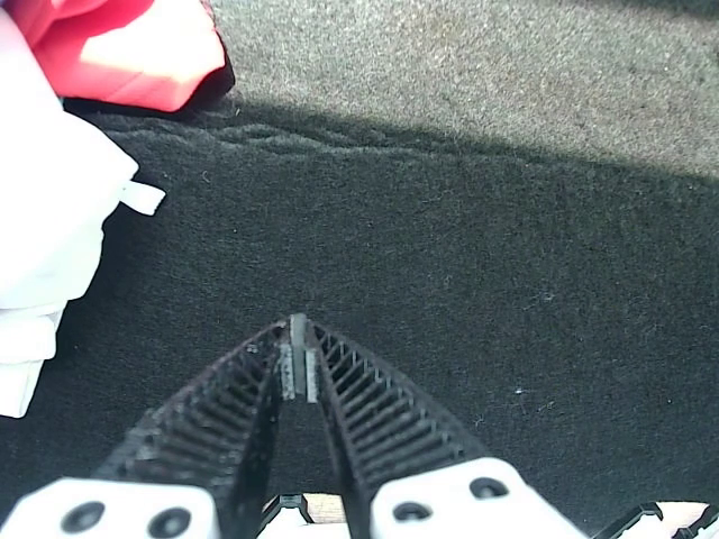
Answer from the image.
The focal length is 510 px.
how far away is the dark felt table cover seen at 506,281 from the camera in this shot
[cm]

24.7

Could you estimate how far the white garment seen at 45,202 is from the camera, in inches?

7.1

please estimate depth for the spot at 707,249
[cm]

23.7

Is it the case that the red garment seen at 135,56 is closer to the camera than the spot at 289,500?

yes

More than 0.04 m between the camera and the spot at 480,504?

yes

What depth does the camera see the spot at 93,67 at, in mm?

185

